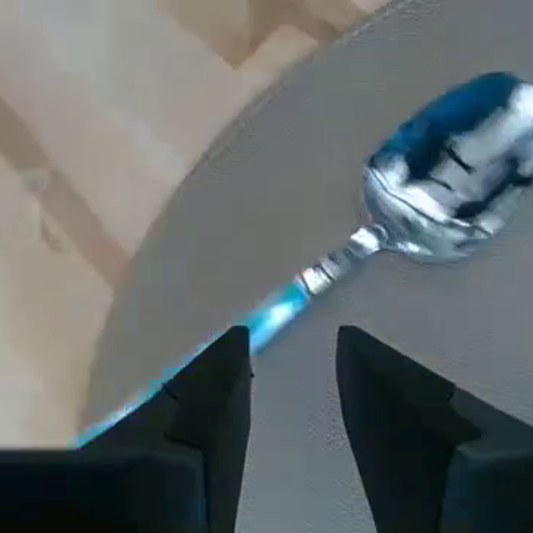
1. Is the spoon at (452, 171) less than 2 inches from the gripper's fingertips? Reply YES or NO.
NO
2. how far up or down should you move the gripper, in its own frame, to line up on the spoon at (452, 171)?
up: 1.3 inches
